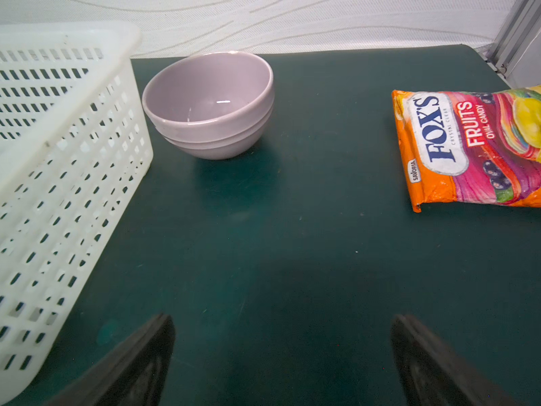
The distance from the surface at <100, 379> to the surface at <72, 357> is 138 millimeters.
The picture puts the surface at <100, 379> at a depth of 63 millimeters.
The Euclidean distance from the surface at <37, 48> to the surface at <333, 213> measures 303 millimeters.
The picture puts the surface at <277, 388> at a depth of 138 millimeters.
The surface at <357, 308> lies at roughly 158 millimeters from the camera.
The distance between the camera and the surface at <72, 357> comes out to 157 millimeters.
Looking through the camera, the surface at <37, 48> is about 211 millimeters away.
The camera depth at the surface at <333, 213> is 202 millimeters.
